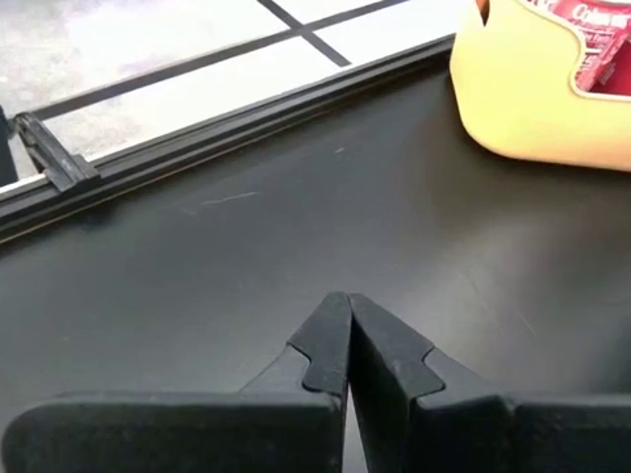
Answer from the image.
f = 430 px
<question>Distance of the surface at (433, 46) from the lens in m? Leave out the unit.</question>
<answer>0.425</answer>
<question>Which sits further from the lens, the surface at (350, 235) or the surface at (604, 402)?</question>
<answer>surface at (350, 235)</answer>
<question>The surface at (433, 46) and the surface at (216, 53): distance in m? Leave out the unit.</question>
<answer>1.544</answer>
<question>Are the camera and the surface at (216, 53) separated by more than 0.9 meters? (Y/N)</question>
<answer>Y.</answer>
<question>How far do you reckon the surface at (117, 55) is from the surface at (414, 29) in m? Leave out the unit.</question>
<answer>1.346</answer>
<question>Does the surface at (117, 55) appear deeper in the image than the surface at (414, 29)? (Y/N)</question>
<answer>N.</answer>
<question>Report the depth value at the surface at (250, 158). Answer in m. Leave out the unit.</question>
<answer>0.330</answer>
